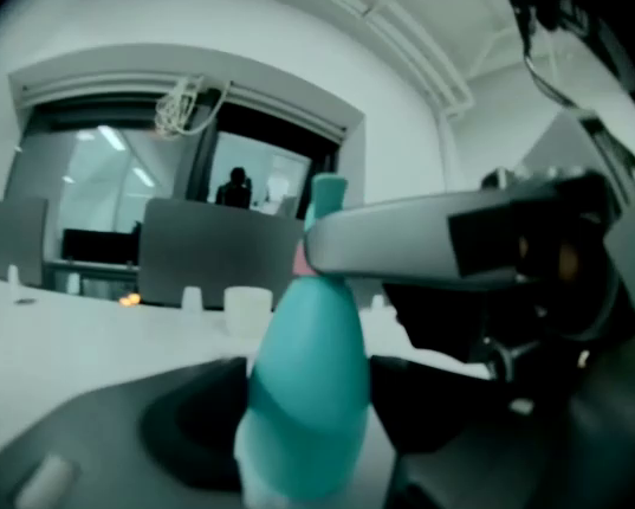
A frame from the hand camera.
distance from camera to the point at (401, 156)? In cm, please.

103.9 centimeters

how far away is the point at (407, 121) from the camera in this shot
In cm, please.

114.8 centimeters

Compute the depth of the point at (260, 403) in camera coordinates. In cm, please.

6.5 centimeters

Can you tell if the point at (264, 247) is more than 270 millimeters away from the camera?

yes

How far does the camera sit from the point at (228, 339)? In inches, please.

9.7 inches

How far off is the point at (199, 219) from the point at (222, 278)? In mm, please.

146 millimeters

